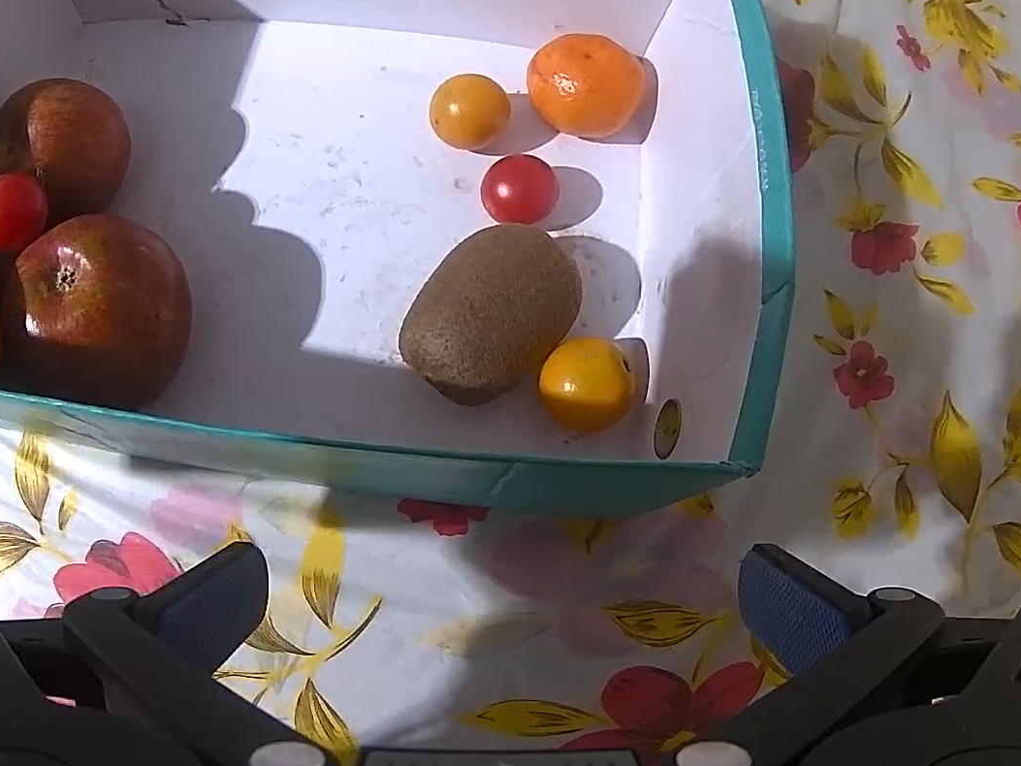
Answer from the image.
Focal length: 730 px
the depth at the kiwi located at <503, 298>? Relative to the camera, the kiwi located at <503, 298> sits at a depth of 237 millimetres.
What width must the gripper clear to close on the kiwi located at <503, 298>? From the image, the width of the kiwi located at <503, 298> is estimated at 64 millimetres.
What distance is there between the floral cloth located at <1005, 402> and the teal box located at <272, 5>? In the real scene, the floral cloth located at <1005, 402> and the teal box located at <272, 5> are separated by 390 millimetres, point to point.
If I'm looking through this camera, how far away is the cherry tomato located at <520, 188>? Relative to the camera, the cherry tomato located at <520, 188> sits at a depth of 263 millimetres.
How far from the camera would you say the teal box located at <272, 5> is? In this image, the depth of the teal box located at <272, 5> is roughly 286 millimetres.
